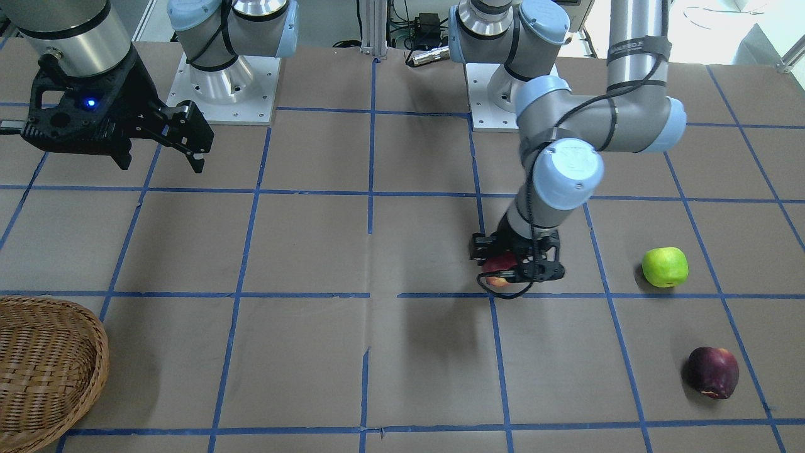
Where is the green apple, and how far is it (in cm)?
(661, 267), 84.0 cm
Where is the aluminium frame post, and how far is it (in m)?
(373, 12), 1.087 m
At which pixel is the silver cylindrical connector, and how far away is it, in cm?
(436, 55), 117.7 cm
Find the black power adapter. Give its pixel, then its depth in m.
(427, 26), 2.229 m
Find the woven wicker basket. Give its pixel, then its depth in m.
(55, 354), 0.753 m
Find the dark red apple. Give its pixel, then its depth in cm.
(713, 372), 74.7 cm
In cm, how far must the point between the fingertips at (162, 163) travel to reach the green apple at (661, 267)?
86.5
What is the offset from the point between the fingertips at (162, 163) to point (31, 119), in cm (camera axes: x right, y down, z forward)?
-1.4, -1.1, -18.0
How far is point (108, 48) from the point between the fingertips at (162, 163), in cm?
19.0
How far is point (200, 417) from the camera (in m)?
0.730
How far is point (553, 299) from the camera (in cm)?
86.6
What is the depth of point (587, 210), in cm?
97.5
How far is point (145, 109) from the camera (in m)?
0.463
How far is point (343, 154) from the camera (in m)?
1.026
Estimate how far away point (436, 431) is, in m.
0.738
